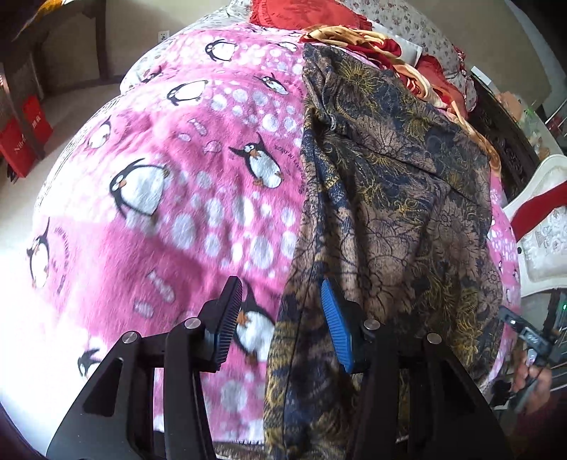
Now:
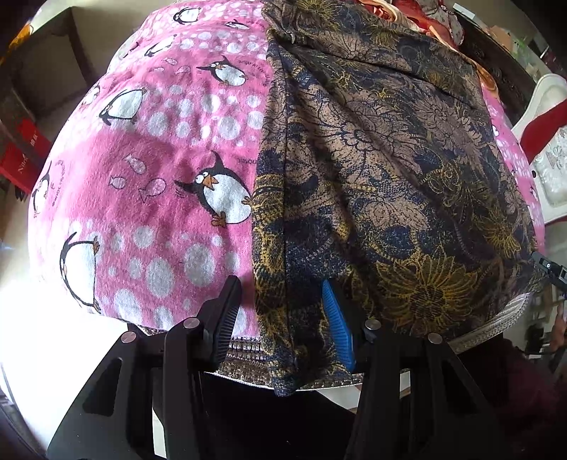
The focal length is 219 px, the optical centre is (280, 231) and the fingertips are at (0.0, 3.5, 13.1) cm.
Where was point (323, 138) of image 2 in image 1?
[340, 274]
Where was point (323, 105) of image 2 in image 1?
[348, 237]
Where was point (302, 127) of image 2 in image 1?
[326, 267]
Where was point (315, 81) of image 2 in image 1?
[346, 203]
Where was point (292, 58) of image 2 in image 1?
[327, 163]
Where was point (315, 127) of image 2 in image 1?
[336, 262]
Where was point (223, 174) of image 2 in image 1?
[256, 312]
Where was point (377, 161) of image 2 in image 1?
[380, 295]
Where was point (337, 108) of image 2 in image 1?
[359, 243]
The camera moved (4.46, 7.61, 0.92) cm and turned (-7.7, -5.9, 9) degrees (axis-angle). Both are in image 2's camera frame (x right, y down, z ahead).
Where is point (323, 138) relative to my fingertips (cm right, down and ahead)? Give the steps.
Same point in image 1: (340, 274)
Lens distortion: too large to triangulate
Estimated depth: about 15.3 cm
Right of the camera: about 3.3 cm
Down from the camera: about -7.1 cm
Offset = (right, down, depth) - fingertips = (3.3, -7.1, 15.3) - (0.0, 3.5, 13.1) = (3.3, -10.6, 2.2) cm
Would closing now pinch that exact spot? no
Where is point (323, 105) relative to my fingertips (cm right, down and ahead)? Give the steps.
Same point in image 1: (348, 237)
Lens distortion: too large to triangulate
Estimated depth: about 15.5 cm
Right of the camera: about 3.5 cm
Down from the camera: about -10.3 cm
Offset = (right, down, depth) - fingertips = (3.5, -10.3, 15.5) - (0.0, 3.5, 13.1) = (3.5, -13.8, 2.4) cm
Would closing now pinch that exact spot? no
